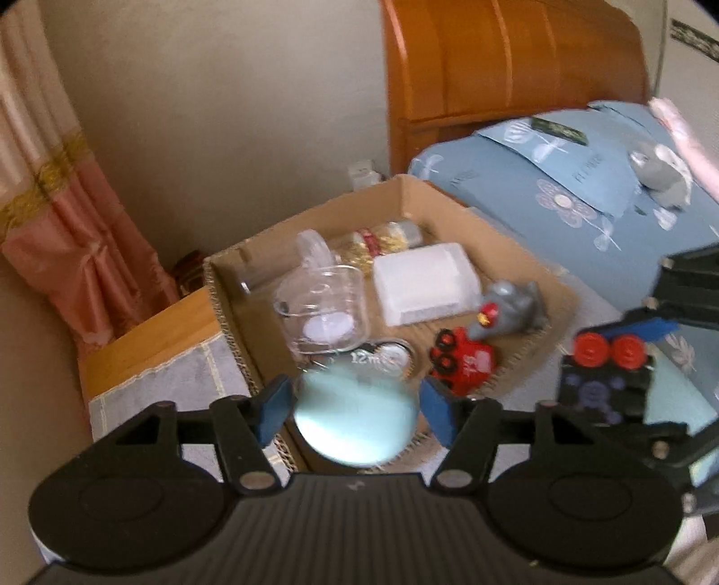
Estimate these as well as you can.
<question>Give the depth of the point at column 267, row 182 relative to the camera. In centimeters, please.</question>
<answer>86.5</answer>
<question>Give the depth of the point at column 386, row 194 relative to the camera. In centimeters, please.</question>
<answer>38.1</answer>
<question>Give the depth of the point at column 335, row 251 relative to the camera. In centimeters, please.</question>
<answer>33.6</answer>
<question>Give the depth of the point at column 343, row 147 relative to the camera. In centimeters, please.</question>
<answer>90.3</answer>
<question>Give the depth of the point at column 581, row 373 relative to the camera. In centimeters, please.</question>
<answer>12.8</answer>
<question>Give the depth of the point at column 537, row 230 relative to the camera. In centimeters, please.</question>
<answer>56.1</answer>
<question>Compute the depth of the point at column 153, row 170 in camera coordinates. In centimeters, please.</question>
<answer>67.0</answer>
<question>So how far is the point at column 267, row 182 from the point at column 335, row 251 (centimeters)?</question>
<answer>63.9</answer>
